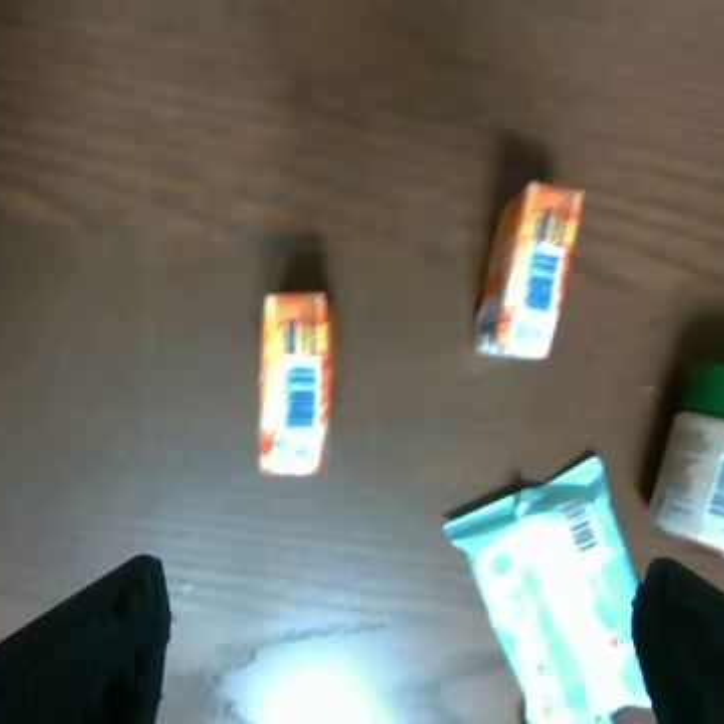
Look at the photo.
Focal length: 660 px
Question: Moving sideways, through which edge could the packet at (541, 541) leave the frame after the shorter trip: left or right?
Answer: Right.

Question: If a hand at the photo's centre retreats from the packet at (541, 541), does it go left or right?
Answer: Left.

